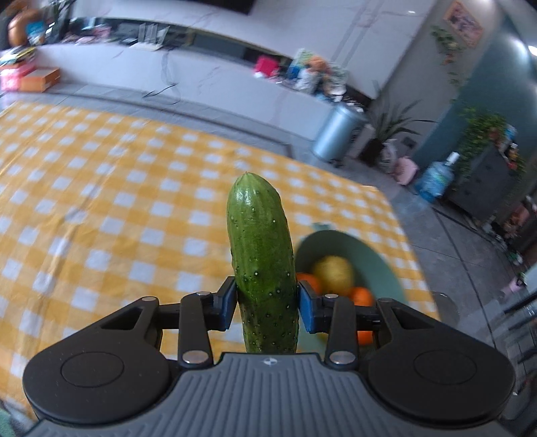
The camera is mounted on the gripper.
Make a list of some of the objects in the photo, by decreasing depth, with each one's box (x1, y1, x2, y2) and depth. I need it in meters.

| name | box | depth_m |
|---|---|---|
| pink bag | [393, 156, 419, 186] | 2.019 |
| potted plant | [358, 100, 435, 166] | 1.801 |
| metal trash can | [312, 103, 369, 162] | 1.587 |
| red box | [254, 55, 279, 77] | 1.521 |
| white router | [130, 23, 170, 51] | 1.267 |
| green bowl | [295, 230, 408, 357] | 0.373 |
| orange fruit | [349, 287, 375, 306] | 0.349 |
| yellow fruit | [313, 256, 354, 296] | 0.335 |

